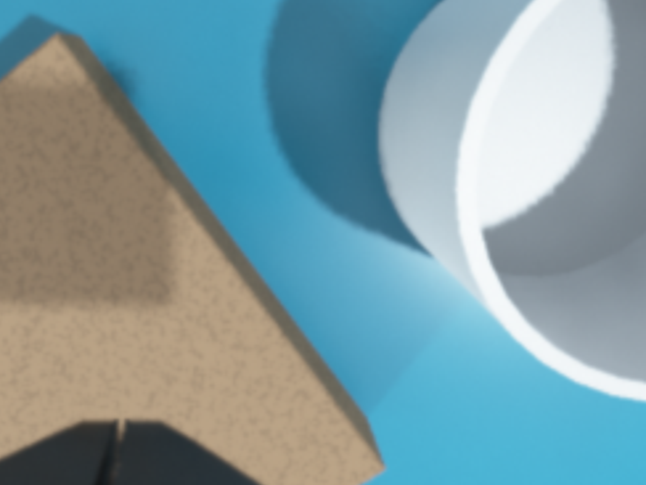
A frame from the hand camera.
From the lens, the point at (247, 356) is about 20 centimetres away.
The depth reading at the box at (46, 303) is 19 centimetres.
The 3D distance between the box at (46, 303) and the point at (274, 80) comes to 8 centimetres.
